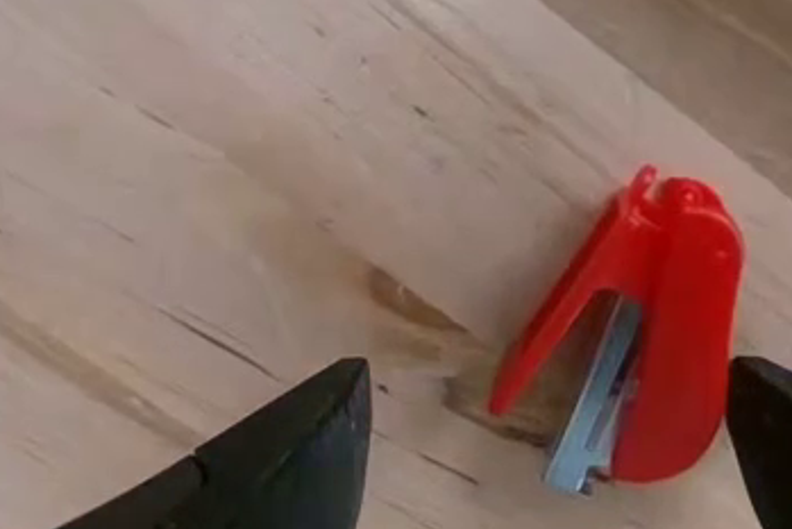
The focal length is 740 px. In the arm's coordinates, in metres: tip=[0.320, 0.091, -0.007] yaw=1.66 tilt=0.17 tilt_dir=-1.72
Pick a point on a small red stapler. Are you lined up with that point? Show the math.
Small red stapler: pixel (647, 341)
Spot straight below the gripper: (563, 370)
Offset right in the image: about 0.013 m
Offset up in the image: about 0.007 m
Image right, in the arm's axes = (cos(yaw), sin(yaw)) = (cos(1.66), sin(1.66)) = (-0.089, 0.996)
Image up, in the arm's axes = (-sin(yaw), cos(yaw)) = (-0.996, -0.089)
Move = offset right * image right + offset up * image up = 0.013 * (-0.089, 0.996) + 0.007 * (-0.996, -0.089) = (-0.008, 0.012) m
New position = tip + move = (0.320, 0.091) + (-0.008, 0.012) = (0.312, 0.103) m
Distance to move = sqrt((-0.008)^2 + 0.012^2) = 0.014 m
Lined up (within 0.02 m)? 0.014 < 0.02, so yes
